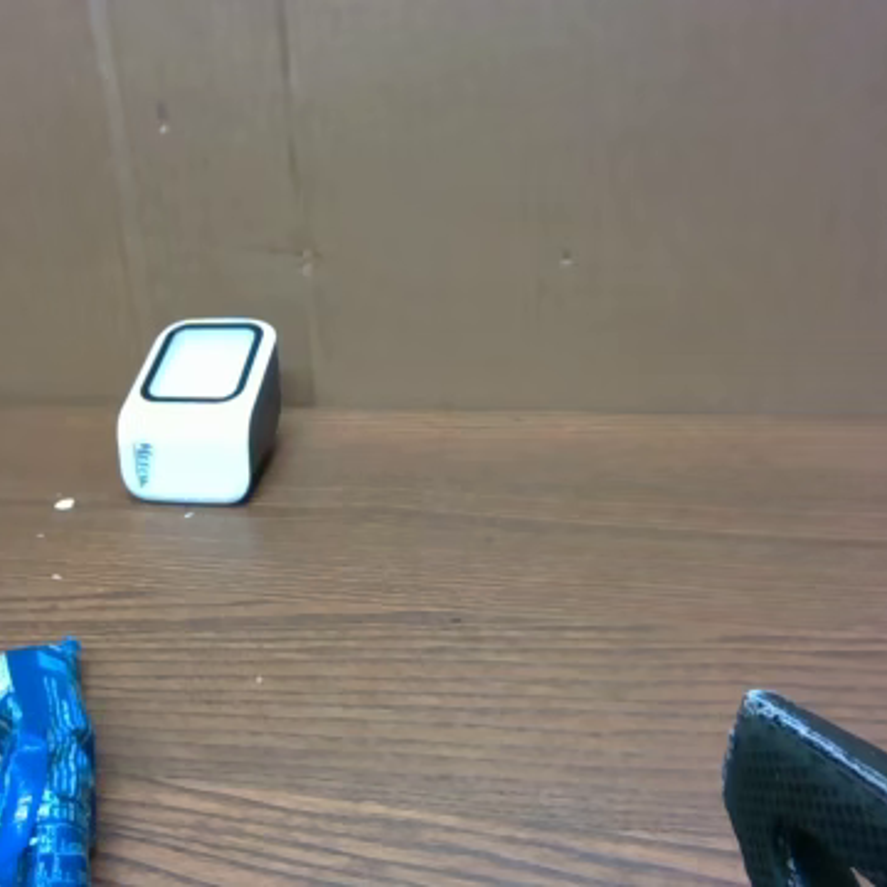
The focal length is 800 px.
Reading the image line by line, starting at the top like a page of text, which of the blue foil packet at [16, 693] or the white rounded-square plastic scanner comes later?
the blue foil packet
Suppose the white rounded-square plastic scanner slid a tiny bit right within the picture. Would its on-screen distance from the blue foil packet at [16, 693] grow?
yes
Taking error as where the robot ended minus where it should be, in image x increasing rightward: if it should be at the blue foil packet at [16, 693] but ended at the white rounded-square plastic scanner, is the error positive or negative?
positive
Looking from the bottom of the picture upward, is the blue foil packet at [16, 693] seen later than the white rounded-square plastic scanner?
no
Which statement about distance from the camera is true: the blue foil packet at [16, 693] is nearer or the white rounded-square plastic scanner is nearer?
the blue foil packet is nearer
